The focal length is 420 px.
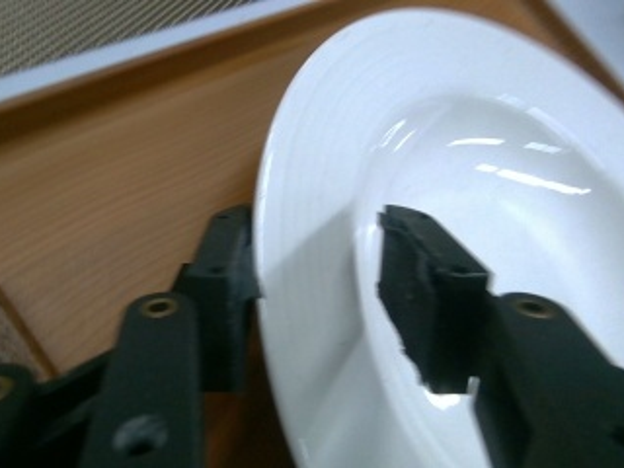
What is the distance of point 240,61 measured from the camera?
0.153 m

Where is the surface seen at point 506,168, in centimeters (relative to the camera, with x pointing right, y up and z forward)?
(8.0, 2.7, 18.2)

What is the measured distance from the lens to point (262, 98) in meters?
0.152

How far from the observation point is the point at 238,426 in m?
0.108

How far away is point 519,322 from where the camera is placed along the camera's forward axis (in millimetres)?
70

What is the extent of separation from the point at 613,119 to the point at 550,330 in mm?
162

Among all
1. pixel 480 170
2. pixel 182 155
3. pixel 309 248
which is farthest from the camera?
pixel 480 170

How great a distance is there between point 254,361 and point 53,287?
0.177 feet

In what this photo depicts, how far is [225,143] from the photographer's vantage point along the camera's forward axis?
138 millimetres

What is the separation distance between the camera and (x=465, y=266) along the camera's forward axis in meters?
0.081

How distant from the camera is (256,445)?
0.108m

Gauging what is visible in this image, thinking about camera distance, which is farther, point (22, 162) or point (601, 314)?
point (601, 314)

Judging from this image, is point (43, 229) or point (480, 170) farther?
point (480, 170)

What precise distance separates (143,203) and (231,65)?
64 millimetres

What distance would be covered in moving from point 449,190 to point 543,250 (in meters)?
0.051

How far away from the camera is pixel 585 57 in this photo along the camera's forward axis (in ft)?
0.888

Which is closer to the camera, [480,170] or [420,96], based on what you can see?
[420,96]

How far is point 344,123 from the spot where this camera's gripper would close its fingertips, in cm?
3.3

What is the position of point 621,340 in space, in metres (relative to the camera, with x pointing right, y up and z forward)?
(0.120, -0.042, 0.176)

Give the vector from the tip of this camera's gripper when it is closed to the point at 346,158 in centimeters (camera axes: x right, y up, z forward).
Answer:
(0.9, 2.2, 0.0)

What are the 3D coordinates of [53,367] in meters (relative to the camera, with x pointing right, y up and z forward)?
(-0.060, -0.031, 0.093)

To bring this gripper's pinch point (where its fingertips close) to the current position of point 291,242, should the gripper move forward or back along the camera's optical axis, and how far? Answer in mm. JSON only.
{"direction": "back", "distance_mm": 19}

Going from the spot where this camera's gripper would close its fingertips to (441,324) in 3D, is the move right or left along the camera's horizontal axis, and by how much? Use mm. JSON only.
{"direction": "right", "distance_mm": 24}

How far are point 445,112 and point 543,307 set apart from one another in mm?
104

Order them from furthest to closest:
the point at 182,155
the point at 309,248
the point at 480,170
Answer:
the point at 480,170 > the point at 182,155 > the point at 309,248

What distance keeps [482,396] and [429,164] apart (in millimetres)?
107

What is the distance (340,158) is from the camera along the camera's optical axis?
111 mm
